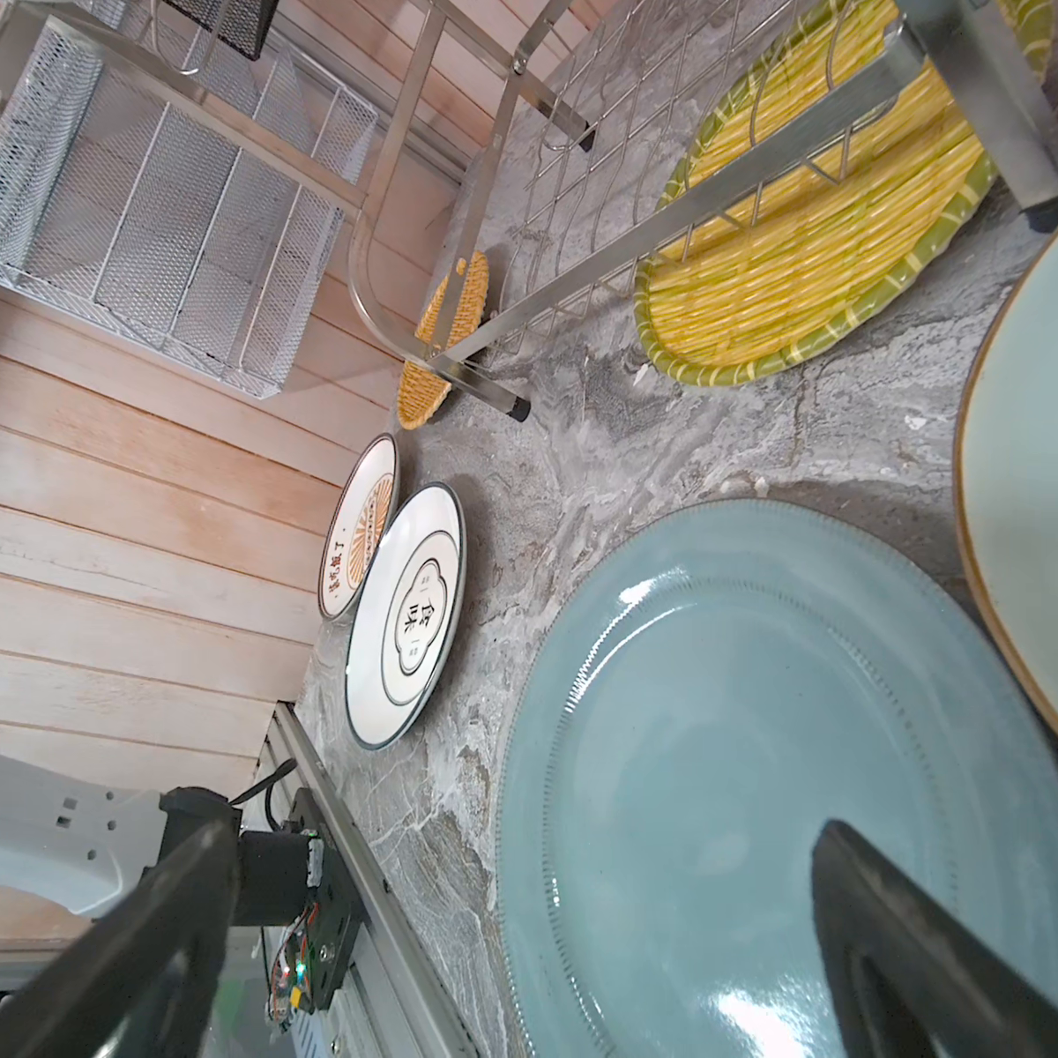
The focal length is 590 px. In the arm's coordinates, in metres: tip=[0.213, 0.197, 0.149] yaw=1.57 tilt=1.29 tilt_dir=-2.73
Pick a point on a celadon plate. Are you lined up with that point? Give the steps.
Celadon plate: pixel (764, 685)
Where the gripper would land if lowered straight down: (926, 894)
Gap right in the image: about -0.026 m
Gap up in the image: about 0.061 m
Image right, in the arm's axes = (cos(yaw), sin(yaw)) = (cos(1.57), sin(1.57)) = (0.001, 1.000)
Image up, in the arm's axes = (-sin(yaw), cos(yaw)) = (-1.000, 0.001)
Move = gap right * image right + gap up * image up = -0.026 * (0.001, 1.000) + 0.061 * (-1.000, 0.001) = (-0.061, -0.026) m
Goal = tip + move = (0.213, 0.197) + (-0.061, -0.026) = (0.152, 0.171) m
Distance to move = sqrt((-0.061)^2 + (-0.026)^2) = 0.066 m
Lined up (within 0.02 m)? 0.066 >= 0.02, so no
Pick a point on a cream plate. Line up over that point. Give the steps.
Cream plate: pixel (412, 597)
Where the gripper would land if lowered straight down: (926, 894)
Gap right in the image: about -0.323 m
Gap up in the image: about 0.222 m
Image right, in the arm's axes = (cos(yaw), sin(yaw)) = (cos(1.57), sin(1.57)) = (0.001, 1.000)
Image up, in the arm's axes = (-sin(yaw), cos(yaw)) = (-1.000, 0.001)
Move = gap right * image right + gap up * image up = -0.323 * (0.001, 1.000) + 0.222 * (-1.000, 0.001) = (-0.222, -0.323) m
Goal = tip + move = (0.213, 0.197) + (-0.222, -0.323) = (-0.009, -0.126) m
Distance to move = sqrt((-0.222)^2 + (-0.323)^2) = 0.392 m
Lined up before the move (within 0.02 m)? 0.392 >= 0.02, so no
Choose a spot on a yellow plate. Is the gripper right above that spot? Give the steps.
Yellow plate: pixel (770, 288)
Where the gripper would land if lowered straight down: (926, 894)
Gap right in the image: about 0.024 m, ignoring height (the point only appears left of the landing spot because of the viewpoint)
Gap up in the image: about 0.212 m
Image right, in the arm's axes = (cos(yaw), sin(yaw)) = (cos(1.57), sin(1.57)) = (0.001, 1.000)
Image up, in the arm's axes = (-sin(yaw), cos(yaw)) = (-1.000, 0.001)
Move = gap right * image right + gap up * image up = 0.024 * (0.001, 1.000) + 0.212 * (-1.000, 0.001) = (-0.212, 0.024) m
Goal = tip + move = (0.213, 0.197) + (-0.212, 0.024) = (0.001, 0.221) m
Distance to move = sqrt((-0.212)^2 + 0.024^2) = 0.213 m
Lined up (within 0.02 m)? 0.213 >= 0.02, so no
